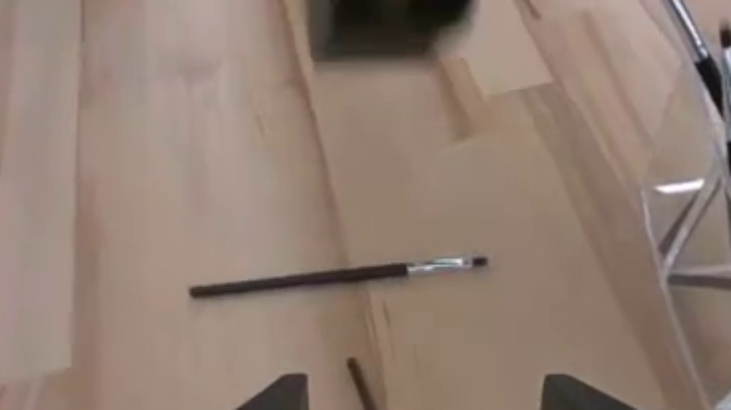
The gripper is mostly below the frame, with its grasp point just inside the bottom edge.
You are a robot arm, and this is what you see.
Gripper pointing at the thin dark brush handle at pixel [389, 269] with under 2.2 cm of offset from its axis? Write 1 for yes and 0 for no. 0
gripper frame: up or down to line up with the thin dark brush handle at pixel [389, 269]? Go down.
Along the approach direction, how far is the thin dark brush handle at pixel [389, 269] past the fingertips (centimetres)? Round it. That'd be 20 cm.
